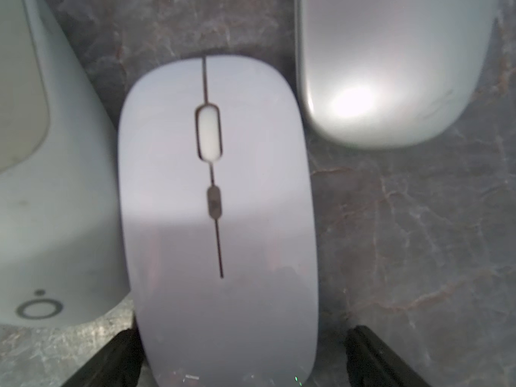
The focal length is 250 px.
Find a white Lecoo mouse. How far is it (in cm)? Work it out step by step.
Pixel: (215, 172)
Edges: (124, 241), (313, 221)
Size in pixels = sqrt((313 - 124)^2 + (241 - 221)^2) = 190 px
Actual size ≈ 5.7 cm
Depth = focal length * actual size / size in pixels = 250 * 5.7 / 190 = 7.5 cm
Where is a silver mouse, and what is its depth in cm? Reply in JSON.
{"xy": [391, 43], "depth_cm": 7.4}
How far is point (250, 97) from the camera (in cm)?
7.6
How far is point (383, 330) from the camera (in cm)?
10.2
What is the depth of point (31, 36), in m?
0.067
